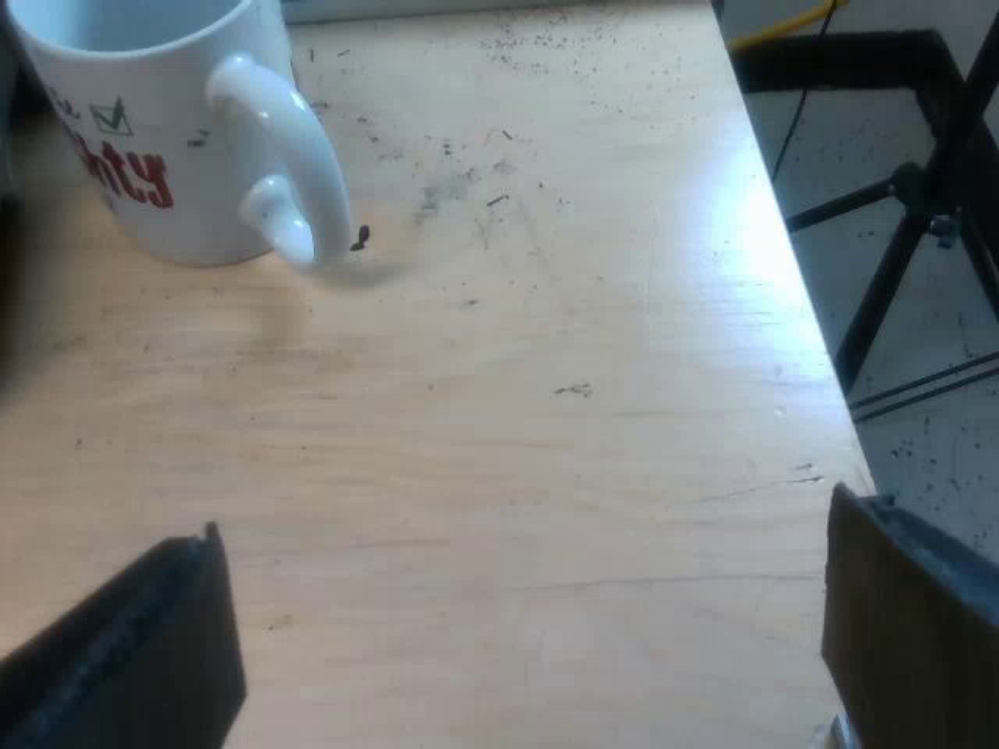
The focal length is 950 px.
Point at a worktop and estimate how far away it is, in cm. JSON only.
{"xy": [547, 468], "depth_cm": 30.7}
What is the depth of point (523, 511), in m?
0.299
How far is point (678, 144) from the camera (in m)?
0.388
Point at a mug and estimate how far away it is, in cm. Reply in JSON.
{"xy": [156, 125], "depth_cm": 29.6}
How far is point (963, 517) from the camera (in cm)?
111.4
